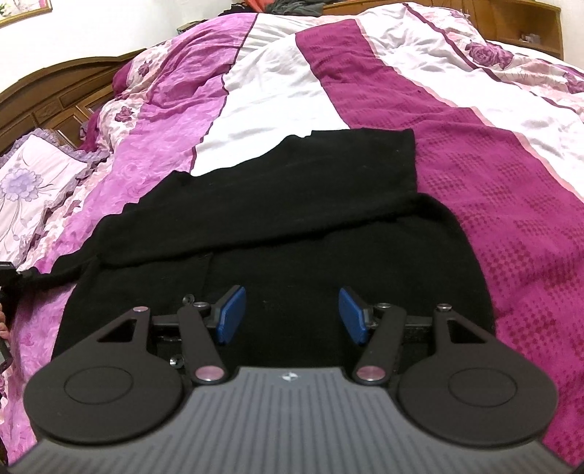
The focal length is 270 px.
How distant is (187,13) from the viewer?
2033mm

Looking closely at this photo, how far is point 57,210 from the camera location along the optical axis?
652 mm

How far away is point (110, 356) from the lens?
0.177ft

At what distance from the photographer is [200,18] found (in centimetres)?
208.4

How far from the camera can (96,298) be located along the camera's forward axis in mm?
267

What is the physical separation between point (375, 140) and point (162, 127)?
825mm

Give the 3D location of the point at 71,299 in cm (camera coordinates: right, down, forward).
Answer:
(-29.1, 9.4, 26.7)

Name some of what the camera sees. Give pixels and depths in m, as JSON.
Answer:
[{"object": "magenta-and-white bedspread", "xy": [511, 182], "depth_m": 0.209}, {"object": "black garment", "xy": [292, 219], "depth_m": 0.257}]

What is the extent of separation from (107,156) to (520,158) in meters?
1.249

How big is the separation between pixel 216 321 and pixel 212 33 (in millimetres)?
1145

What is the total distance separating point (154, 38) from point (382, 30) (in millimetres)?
2168

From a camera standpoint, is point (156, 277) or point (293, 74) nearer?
point (156, 277)

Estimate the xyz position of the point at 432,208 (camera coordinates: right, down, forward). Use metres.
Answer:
(0.121, -0.018, 0.211)

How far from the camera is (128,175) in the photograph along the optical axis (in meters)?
0.590

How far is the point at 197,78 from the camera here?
0.900 meters

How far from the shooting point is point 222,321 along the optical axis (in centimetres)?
9.3

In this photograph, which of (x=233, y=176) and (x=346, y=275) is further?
(x=233, y=176)

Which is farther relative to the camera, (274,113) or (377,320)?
(274,113)
